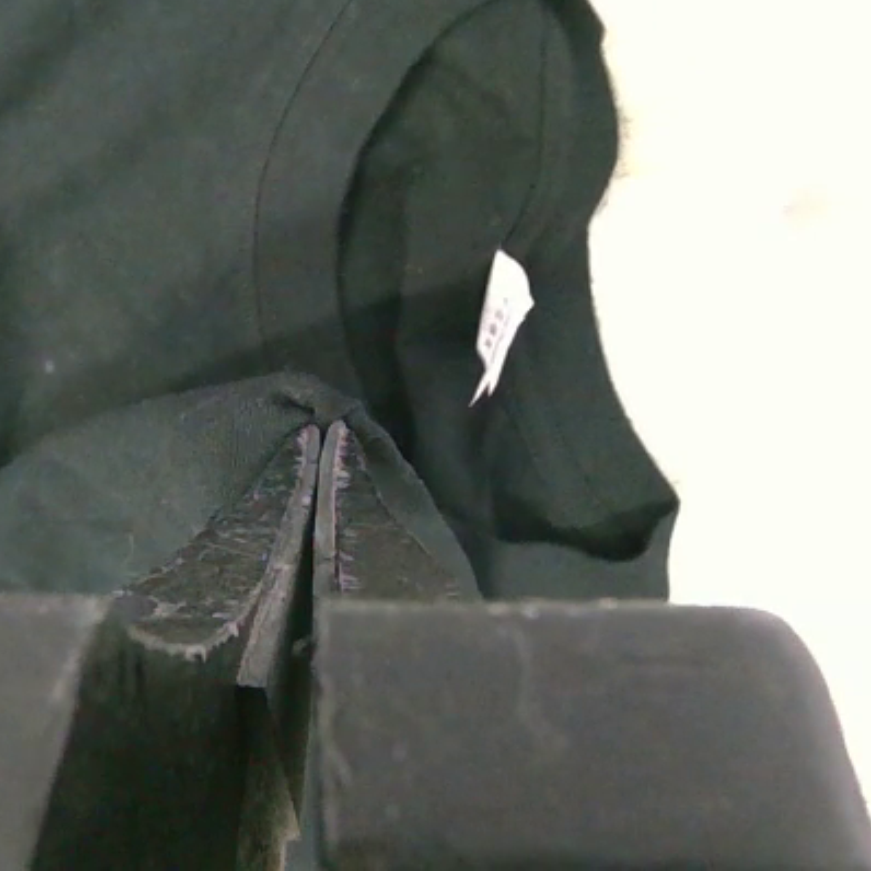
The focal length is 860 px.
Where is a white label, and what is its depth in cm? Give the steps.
Position in the image: (508, 303)
Edges: (491, 391), (516, 263)
Size in the image = sqrt((516 - 491)**2 + (391 - 263)**2) = 130 px
Actual size ~ 3.4 cm
Depth = focal length * actual size / size in the image = 860 * 3.4 / 130 = 22.5 cm
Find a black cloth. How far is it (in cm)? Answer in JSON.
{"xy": [27, 114], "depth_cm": 21.8}
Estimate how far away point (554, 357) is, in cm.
22.8
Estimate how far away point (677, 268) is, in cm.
22.5
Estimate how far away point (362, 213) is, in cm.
21.9
